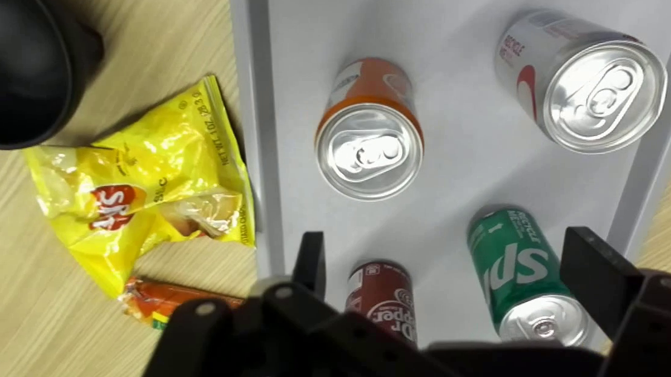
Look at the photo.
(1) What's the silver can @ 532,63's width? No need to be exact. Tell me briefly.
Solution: About 6 centimeters, judging by the image.
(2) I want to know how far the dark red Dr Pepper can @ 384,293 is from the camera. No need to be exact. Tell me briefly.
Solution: I'd estimate 34 centimeters.
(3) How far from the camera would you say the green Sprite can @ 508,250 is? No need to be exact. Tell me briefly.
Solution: I'd say 30 centimeters.
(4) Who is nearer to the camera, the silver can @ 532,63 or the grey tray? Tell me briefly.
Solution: That would be the silver can.
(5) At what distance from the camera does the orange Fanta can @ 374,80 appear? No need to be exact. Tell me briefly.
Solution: Roughly 24 centimeters.
